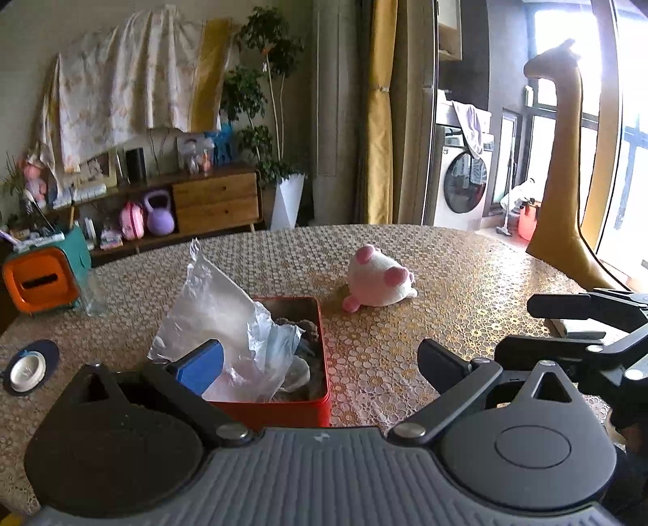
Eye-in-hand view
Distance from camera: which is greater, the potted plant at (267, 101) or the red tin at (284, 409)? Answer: potted plant
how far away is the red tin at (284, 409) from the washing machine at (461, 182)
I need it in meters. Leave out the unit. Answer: 2.14
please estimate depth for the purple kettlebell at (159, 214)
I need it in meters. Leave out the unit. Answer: 1.57
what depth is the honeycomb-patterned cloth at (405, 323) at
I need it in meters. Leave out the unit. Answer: 0.48
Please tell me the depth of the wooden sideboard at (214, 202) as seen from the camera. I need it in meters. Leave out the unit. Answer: 1.68
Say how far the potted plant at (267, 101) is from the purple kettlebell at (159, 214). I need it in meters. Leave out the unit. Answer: 0.96
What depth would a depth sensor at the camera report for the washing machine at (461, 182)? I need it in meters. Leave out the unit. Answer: 1.97
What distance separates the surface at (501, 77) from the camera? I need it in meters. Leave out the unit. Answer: 1.80
